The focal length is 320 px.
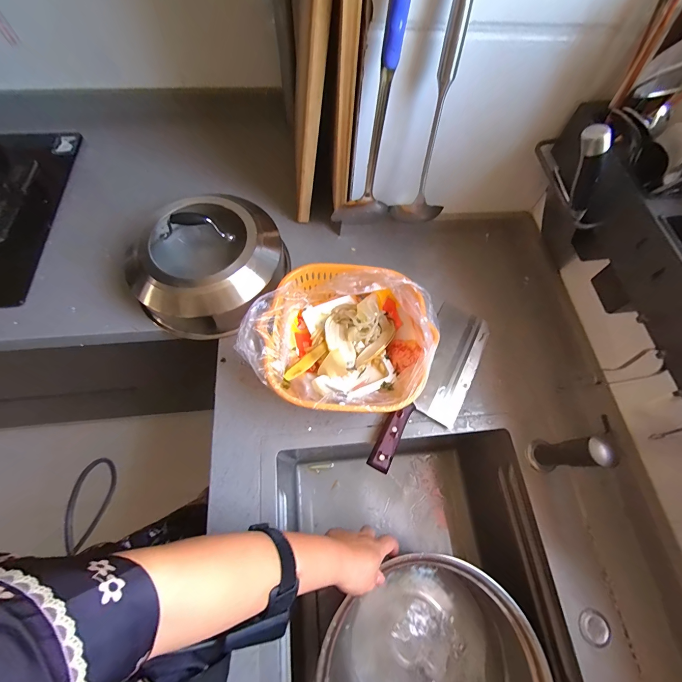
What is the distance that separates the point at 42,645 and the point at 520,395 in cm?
63.3

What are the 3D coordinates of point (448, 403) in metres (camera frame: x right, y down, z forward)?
(0.169, 0.099, 0.501)

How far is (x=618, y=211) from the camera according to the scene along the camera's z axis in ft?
1.287

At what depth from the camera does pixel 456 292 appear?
0.661 meters

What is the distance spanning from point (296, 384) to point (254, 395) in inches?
3.83

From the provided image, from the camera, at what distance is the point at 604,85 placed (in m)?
0.424

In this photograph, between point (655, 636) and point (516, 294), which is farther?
point (516, 294)

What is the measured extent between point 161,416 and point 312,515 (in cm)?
99.0

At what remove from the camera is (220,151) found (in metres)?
0.919

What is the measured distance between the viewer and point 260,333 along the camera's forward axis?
43.5 centimetres

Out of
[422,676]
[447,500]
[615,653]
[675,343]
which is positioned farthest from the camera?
[447,500]

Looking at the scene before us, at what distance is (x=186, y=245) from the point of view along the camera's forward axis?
593 mm

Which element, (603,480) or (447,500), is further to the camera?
(447,500)

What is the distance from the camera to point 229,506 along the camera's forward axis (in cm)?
43.4

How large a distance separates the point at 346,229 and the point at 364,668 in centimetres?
74.7

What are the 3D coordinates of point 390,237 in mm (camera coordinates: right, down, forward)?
(94, -198, 612)

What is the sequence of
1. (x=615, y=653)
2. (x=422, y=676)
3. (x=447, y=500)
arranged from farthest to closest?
(x=447, y=500) → (x=422, y=676) → (x=615, y=653)

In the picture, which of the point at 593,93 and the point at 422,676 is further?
the point at 422,676

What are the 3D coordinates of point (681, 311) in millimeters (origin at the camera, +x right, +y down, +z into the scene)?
(359, -31, 336)

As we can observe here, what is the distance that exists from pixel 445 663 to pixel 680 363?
0.564 metres

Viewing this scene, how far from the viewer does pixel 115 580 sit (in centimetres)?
21.1

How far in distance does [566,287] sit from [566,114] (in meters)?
0.266

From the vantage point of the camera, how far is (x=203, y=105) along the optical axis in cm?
78.5
